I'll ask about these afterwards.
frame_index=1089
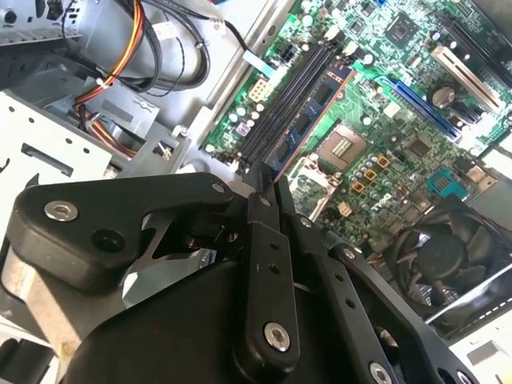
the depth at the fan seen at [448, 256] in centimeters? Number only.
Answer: 27.0
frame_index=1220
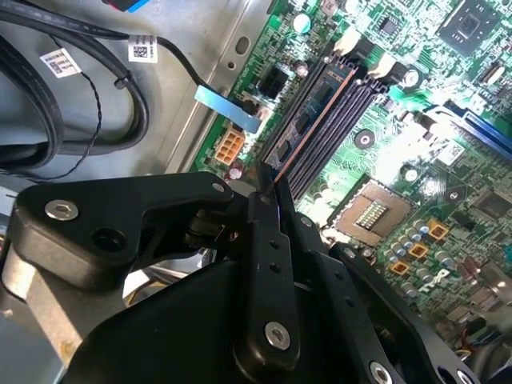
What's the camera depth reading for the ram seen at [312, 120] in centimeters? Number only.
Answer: 17.2
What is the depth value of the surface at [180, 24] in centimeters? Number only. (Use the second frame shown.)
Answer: 16.6
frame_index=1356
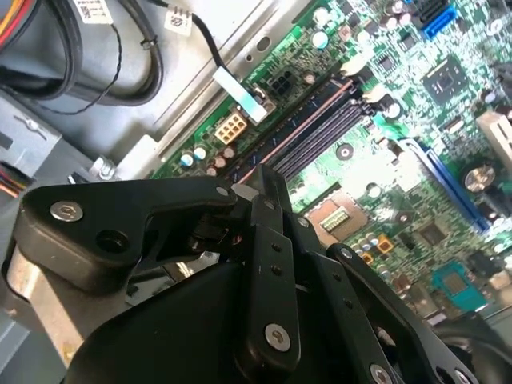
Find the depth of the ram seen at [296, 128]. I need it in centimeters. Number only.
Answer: 16.9
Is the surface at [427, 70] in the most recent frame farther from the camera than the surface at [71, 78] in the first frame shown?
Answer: No
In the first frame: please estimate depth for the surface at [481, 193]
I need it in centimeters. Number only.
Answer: 30.8
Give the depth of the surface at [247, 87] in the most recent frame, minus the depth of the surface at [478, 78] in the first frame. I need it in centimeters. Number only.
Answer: -9.8
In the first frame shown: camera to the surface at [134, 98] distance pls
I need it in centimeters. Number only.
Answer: 26.3
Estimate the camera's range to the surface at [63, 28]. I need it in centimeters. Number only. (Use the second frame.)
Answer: 14.3
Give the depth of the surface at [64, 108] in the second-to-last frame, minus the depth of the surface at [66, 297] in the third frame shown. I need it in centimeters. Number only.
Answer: 12.3
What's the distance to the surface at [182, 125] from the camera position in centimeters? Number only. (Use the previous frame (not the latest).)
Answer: 19.1
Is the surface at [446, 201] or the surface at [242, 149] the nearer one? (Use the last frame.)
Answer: surface at [242, 149]
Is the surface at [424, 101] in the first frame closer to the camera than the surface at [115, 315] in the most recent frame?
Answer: No
